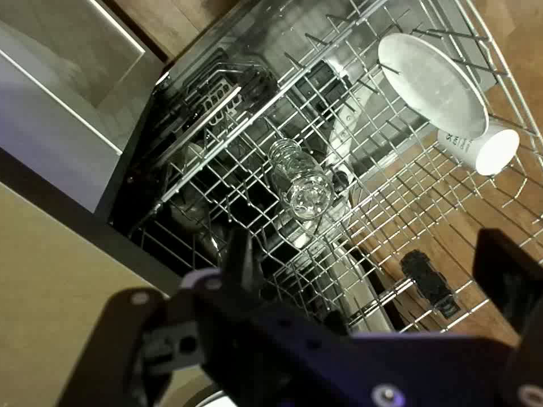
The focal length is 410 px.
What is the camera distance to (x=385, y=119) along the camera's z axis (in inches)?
28.37

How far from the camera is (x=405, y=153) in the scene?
750 millimetres

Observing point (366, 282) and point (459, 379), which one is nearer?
point (459, 379)

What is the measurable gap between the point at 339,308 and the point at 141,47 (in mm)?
741

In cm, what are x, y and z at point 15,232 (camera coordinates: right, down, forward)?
(-19.9, 2.2, 33.1)

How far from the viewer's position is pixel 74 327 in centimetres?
38.2

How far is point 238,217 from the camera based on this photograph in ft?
2.530

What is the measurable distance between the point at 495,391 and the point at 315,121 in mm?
646

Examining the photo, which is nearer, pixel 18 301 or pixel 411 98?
pixel 18 301

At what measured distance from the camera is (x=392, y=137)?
737 millimetres

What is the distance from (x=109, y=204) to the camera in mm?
465

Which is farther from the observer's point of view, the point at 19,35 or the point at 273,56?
the point at 273,56

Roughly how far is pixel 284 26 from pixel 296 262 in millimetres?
541

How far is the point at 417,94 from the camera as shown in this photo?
631 millimetres

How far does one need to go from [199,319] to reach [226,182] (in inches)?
24.33

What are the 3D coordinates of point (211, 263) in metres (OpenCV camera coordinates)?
(-0.110, 0.112, 0.777)

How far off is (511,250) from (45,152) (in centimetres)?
43.3

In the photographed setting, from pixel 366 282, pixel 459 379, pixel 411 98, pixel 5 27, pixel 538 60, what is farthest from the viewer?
pixel 538 60

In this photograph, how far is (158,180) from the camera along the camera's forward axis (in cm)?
61.5

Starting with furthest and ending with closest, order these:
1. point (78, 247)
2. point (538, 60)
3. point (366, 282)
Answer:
1. point (538, 60)
2. point (366, 282)
3. point (78, 247)

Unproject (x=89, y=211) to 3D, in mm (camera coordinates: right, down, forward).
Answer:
(-164, 7, 381)

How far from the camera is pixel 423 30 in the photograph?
2.205ft

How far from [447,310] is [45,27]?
81.6 cm
